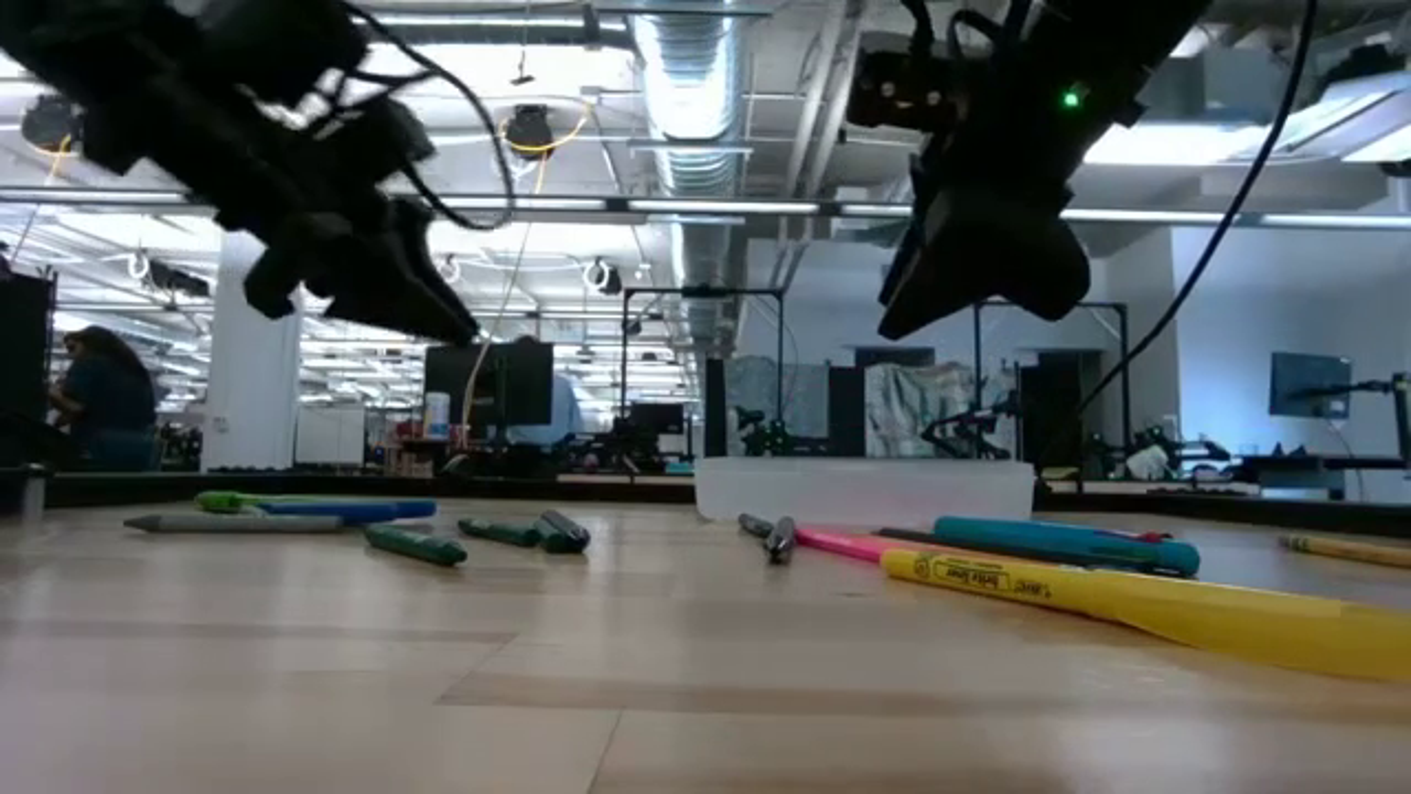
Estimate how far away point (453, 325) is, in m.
0.428
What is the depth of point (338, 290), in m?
0.388
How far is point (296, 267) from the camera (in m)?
0.338
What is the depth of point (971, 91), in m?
0.295
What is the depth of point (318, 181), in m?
0.388
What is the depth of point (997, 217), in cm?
25.7
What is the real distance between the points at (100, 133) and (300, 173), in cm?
9.9
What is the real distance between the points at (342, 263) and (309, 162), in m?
0.057
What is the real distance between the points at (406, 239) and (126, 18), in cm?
16.5
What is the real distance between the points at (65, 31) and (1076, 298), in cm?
49.2
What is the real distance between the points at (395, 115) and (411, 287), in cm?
9.3
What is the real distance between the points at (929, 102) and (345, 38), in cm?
33.1
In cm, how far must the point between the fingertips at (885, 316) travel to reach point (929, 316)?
3.7
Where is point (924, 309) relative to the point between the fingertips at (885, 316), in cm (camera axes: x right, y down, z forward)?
1.0, 0.1, -3.6
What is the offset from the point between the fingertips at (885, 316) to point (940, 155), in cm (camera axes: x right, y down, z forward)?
2.0, -7.7, -2.9
